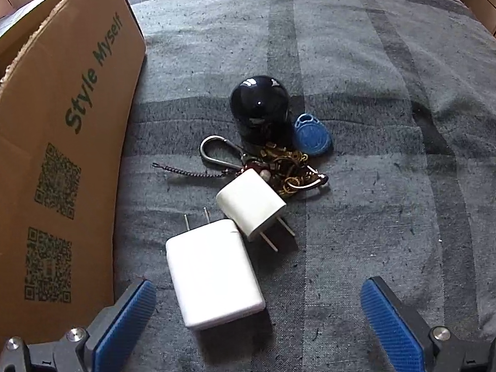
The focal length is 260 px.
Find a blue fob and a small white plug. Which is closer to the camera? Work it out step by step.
Blue fob: at (311, 134), depth ≈ 16.7 cm
Small white plug: at (250, 204), depth ≈ 13.7 cm
Compare the depths: 13.7 < 16.7
Closer: small white plug
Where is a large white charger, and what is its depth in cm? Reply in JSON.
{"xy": [214, 271], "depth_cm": 12.3}
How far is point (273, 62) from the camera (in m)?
0.20
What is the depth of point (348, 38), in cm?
20.6
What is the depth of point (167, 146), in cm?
17.4
